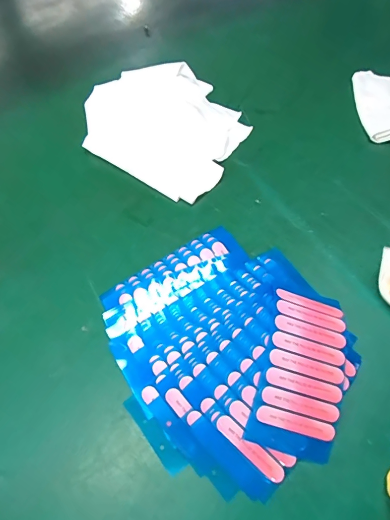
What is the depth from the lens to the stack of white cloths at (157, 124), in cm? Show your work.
Edge pixels: (94, 86), (224, 171)
Real span across the view ≈ 15.7 cm
Span in the image = sqrt((224 - 94)^2 + (171 - 86)^2) = 155 px
Focal length ≈ 370 px
Depth = focal length * real span / span in the image = 370 * 15.7 / 155 = 37.5 cm
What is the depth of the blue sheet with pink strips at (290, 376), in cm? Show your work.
Edge pixels: (320, 302), (287, 453)
Real span across the view ≈ 10.2 cm
Span in the image = sqrt((320 - 287)^2 + (453 - 302)^2) = 155 px
Depth = focal length * real span / span in the image = 370 * 10.2 / 155 = 24.3 cm
